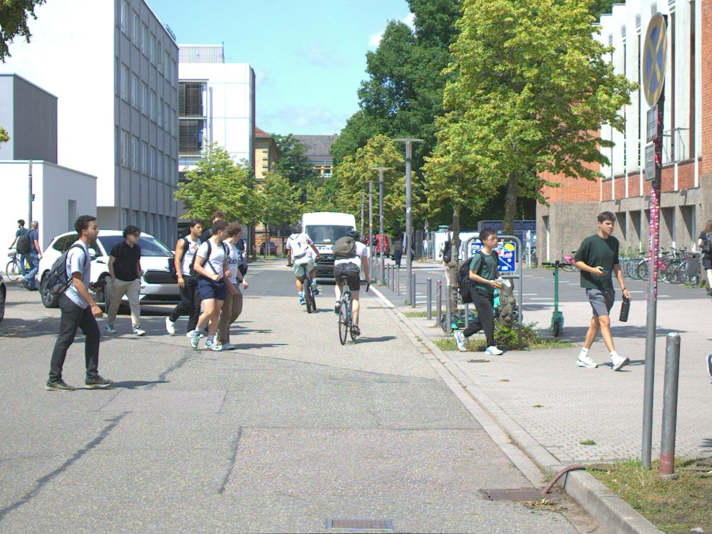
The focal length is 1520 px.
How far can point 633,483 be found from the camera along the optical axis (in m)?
9.47

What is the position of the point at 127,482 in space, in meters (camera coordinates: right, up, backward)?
(-1.50, -1.40, -9.99)

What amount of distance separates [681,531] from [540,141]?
14.0m

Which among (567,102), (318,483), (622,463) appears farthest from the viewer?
(567,102)

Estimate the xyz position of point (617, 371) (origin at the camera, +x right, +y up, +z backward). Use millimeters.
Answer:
(3091, -1231, -18049)

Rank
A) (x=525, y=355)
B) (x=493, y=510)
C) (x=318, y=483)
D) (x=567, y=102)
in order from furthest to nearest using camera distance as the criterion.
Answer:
(x=567, y=102) > (x=525, y=355) > (x=318, y=483) > (x=493, y=510)

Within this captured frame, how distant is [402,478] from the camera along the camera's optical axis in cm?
1033

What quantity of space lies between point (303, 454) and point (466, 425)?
2.25 meters

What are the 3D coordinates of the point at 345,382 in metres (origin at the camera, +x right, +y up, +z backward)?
(-0.12, -1.28, -16.94)

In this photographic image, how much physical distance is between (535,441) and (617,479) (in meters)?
2.56

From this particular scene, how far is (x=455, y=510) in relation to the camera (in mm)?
9151

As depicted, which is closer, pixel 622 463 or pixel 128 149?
pixel 622 463

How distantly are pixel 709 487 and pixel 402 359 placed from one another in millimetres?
11309

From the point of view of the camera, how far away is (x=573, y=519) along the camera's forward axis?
8.77 meters

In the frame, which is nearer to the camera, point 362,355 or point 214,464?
point 214,464

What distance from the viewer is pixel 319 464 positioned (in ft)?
36.2

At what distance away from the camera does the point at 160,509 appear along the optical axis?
9063 millimetres

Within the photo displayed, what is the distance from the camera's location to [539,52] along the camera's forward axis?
870 inches

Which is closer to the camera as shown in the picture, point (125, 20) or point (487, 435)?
point (487, 435)

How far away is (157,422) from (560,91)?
10.4m

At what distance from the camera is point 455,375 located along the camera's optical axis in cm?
1807

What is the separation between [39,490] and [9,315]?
16534mm

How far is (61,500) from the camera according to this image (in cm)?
919
